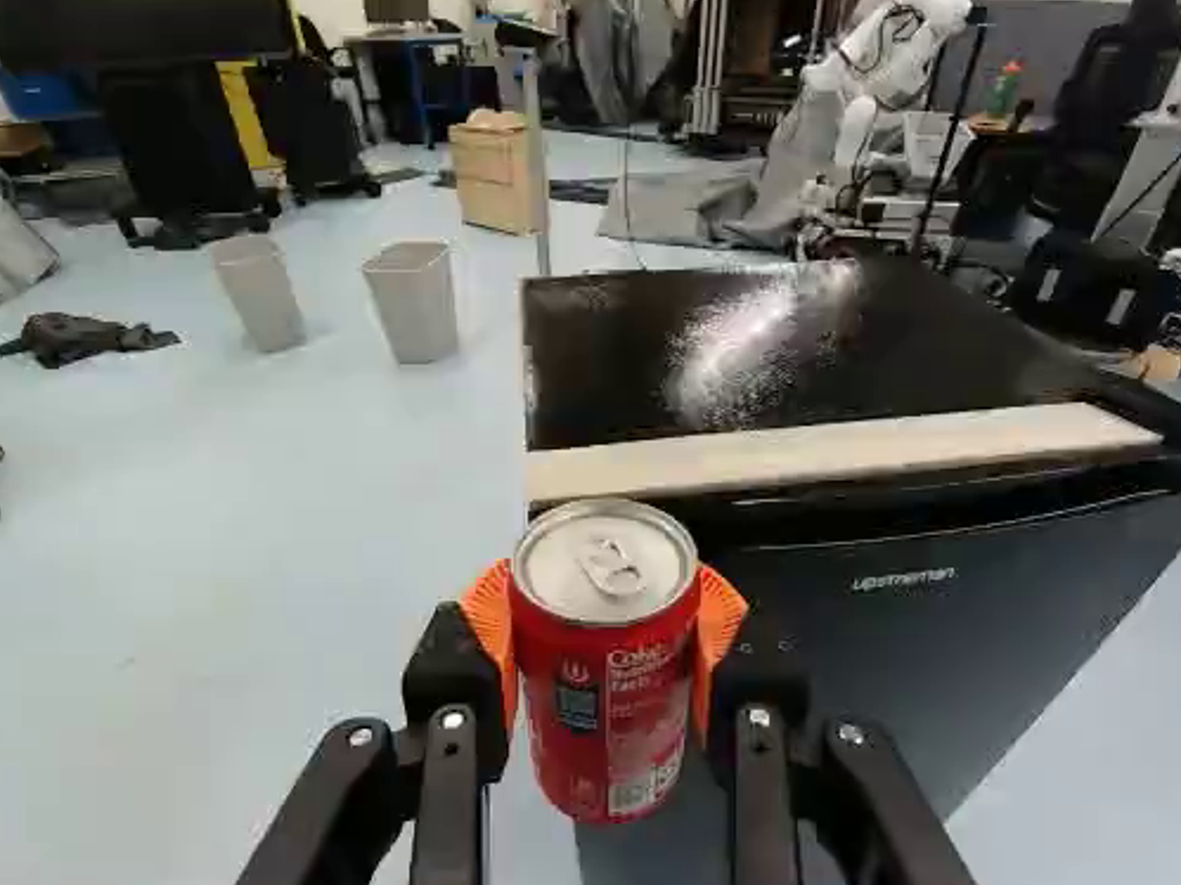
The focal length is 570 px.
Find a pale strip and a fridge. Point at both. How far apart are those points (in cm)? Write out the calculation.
Pale strip: pixel (853, 455), depth ≈ 37.4 cm
Fridge: pixel (898, 632), depth ≈ 41.1 cm
Offset across the image ≈ 13.6 cm
Depth offset = 41.1 - 37.4 = 3.7 cm
Total distance = √(offset across the image² + depth offset²) = √(13.6² + 3.7²) = 14.1 cm
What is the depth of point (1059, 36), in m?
2.532
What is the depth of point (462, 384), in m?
2.131
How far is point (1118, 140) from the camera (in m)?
1.922
